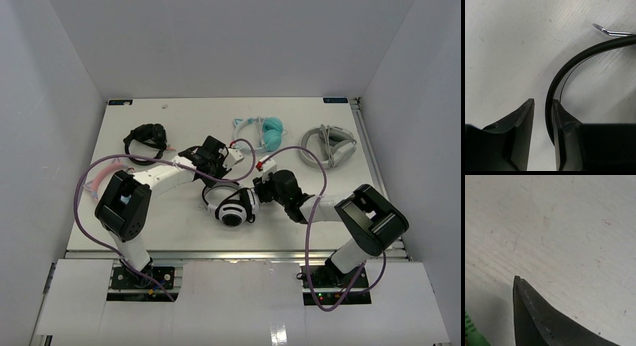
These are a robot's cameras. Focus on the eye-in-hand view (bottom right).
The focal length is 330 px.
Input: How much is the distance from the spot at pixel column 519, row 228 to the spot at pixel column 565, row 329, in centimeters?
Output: 9.0
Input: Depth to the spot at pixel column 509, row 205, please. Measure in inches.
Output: 6.8
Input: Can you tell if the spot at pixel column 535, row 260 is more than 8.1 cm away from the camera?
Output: Yes.
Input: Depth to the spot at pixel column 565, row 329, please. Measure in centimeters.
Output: 9.1
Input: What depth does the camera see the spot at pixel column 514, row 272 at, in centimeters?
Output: 16.9
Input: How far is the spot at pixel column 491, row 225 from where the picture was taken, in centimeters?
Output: 16.9
